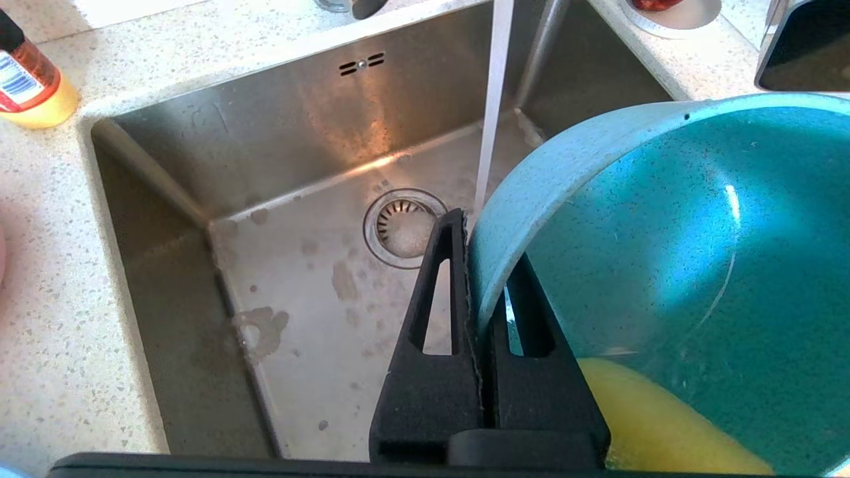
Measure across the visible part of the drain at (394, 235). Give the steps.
Actual size ~ 11.1 cm
Endpoints: (382, 261), (417, 189)
Size in the image = sqrt((417 - 382)**2 + (261 - 189)**2) = 80 px
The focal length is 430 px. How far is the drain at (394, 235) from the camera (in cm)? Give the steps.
Distance = focal length * actual size / size in the image = 430 * 11.1 / 80 = 59.7 cm
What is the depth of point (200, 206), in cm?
50.5
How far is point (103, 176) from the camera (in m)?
0.341
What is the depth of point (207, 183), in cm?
48.2
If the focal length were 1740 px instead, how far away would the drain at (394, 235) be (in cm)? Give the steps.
Distance = focal length * actual size / size in the image = 1740 * 11.1 / 80 = 241.4 cm
